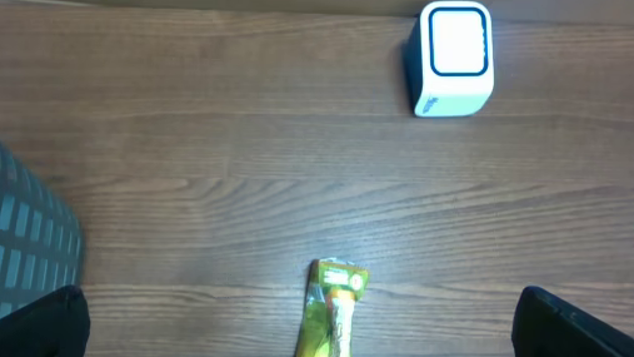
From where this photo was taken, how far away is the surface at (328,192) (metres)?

about 0.493m

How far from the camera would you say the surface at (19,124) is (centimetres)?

about 47.8cm

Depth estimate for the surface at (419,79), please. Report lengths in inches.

about 19.9in

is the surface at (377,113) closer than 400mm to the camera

no

